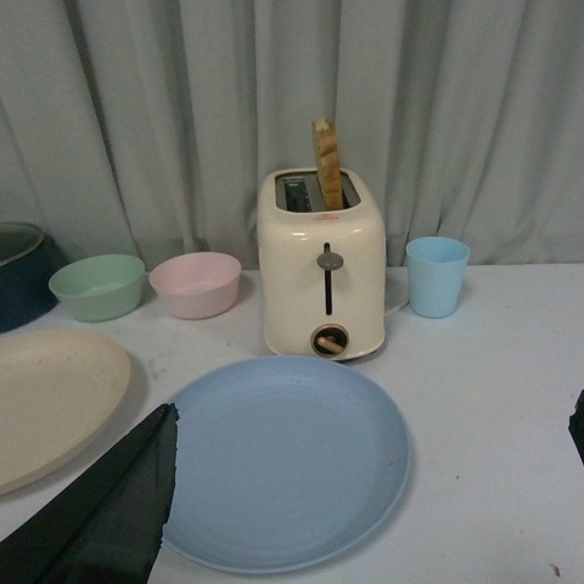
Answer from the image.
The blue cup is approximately 2.6 in in width.
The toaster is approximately 5.0 in in width.
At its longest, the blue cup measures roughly 4.1 in.
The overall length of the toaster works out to 7.5 in.
